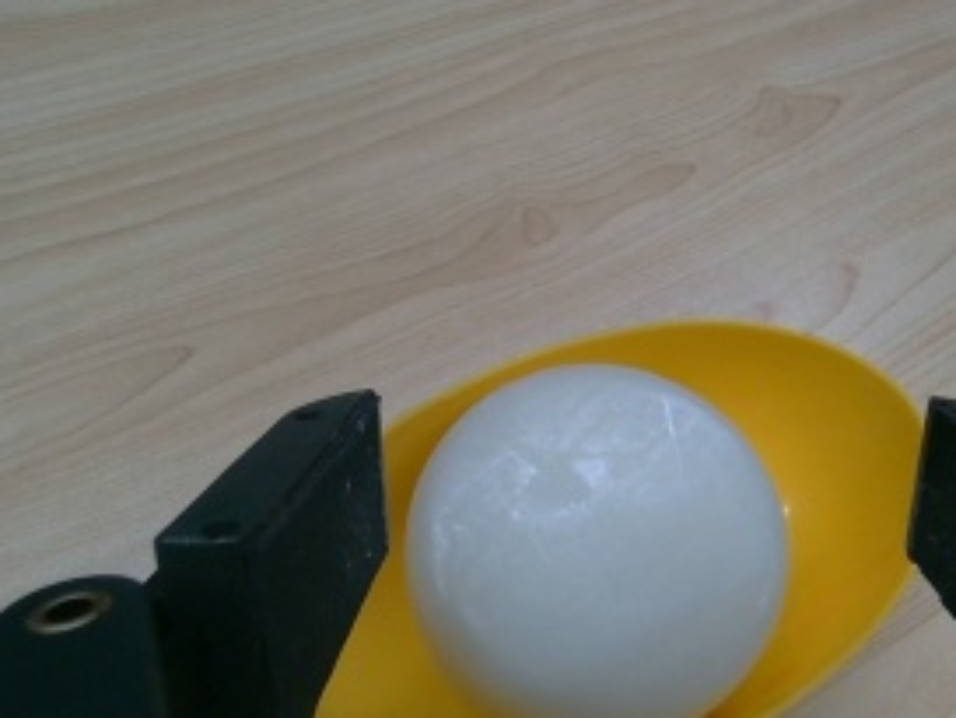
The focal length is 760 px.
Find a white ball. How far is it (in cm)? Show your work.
Location: (597, 558)
Opposite edges: (433, 636), (762, 472)
Span in pixels = sqrt((762 - 433)**2 + (636 - 472)**2) = 368 px
Actual span ~ 6.1 cm
Distance = focal length * actual span / span in pixels = 760 * 6.1 / 368 = 12.6 cm
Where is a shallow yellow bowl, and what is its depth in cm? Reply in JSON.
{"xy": [838, 408], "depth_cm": 15.3}
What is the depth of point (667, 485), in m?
0.12
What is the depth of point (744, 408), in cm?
15.9
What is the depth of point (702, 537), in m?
0.12
